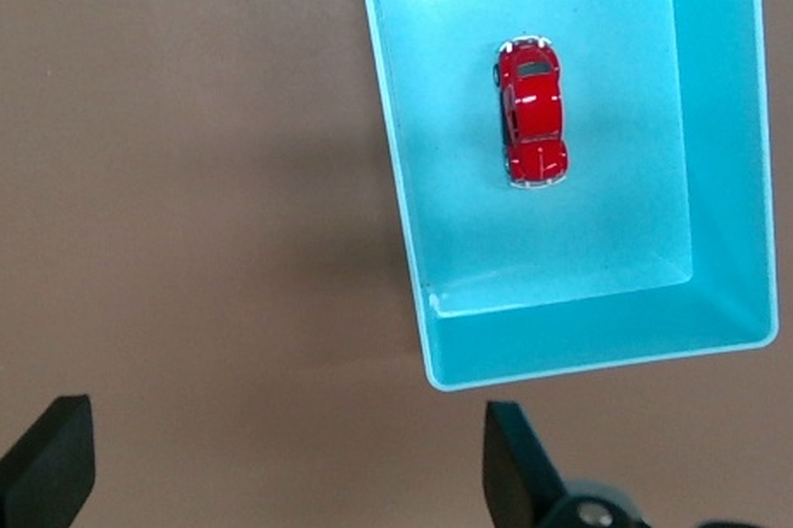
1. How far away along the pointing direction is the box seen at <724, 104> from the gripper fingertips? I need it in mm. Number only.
306
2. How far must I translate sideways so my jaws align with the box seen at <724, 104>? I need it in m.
0.28 right
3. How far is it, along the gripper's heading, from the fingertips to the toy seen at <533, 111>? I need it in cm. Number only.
34
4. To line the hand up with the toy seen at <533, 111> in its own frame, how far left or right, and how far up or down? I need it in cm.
16 right; 7 up
